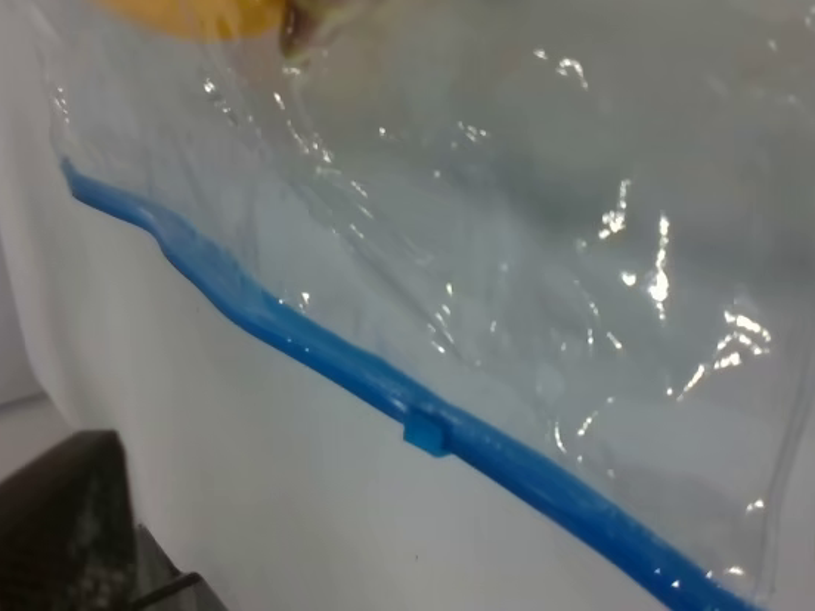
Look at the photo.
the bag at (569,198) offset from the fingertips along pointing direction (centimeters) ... 9.2
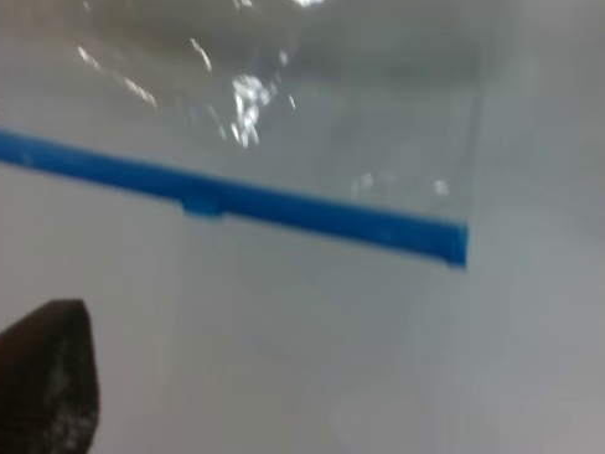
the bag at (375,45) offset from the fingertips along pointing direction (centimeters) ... 13.0
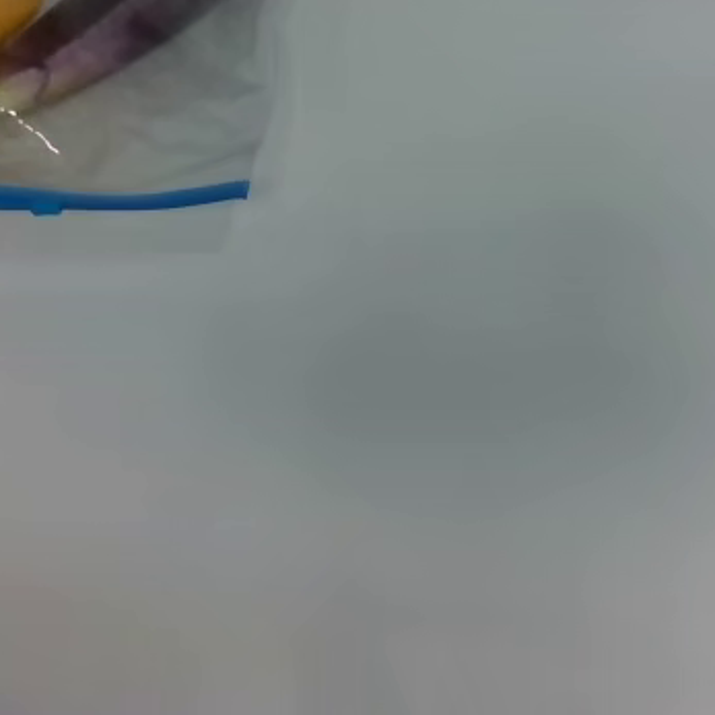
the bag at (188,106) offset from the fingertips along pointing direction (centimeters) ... 42.4
